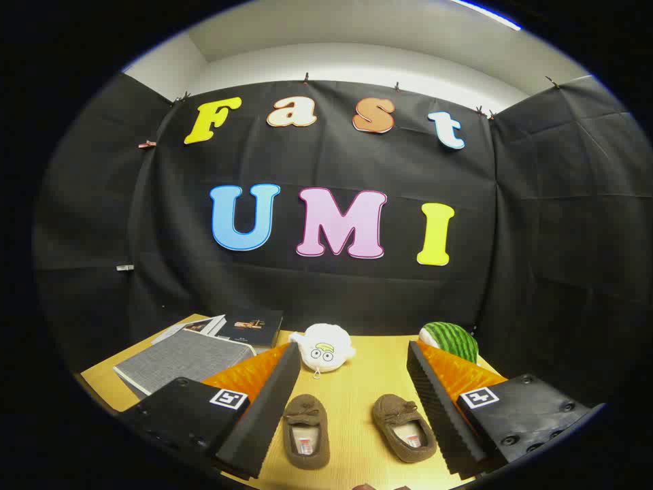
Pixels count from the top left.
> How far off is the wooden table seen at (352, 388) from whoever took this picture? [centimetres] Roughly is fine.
46 centimetres
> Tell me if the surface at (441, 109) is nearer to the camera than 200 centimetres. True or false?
true
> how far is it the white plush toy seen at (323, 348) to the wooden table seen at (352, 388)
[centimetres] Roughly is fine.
15 centimetres
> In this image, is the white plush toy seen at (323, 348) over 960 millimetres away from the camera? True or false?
false
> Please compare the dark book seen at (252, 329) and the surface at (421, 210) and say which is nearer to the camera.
the dark book seen at (252, 329)
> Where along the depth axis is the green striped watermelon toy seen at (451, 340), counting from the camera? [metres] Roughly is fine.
0.46 metres
